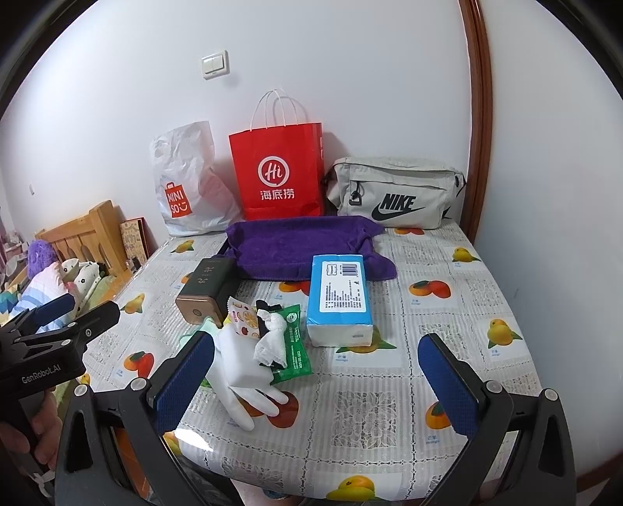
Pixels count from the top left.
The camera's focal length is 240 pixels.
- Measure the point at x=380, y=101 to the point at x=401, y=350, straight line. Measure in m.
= 0.644
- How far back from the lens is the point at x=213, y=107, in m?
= 0.585
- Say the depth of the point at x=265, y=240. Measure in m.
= 0.599
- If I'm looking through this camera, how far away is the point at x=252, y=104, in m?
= 0.584
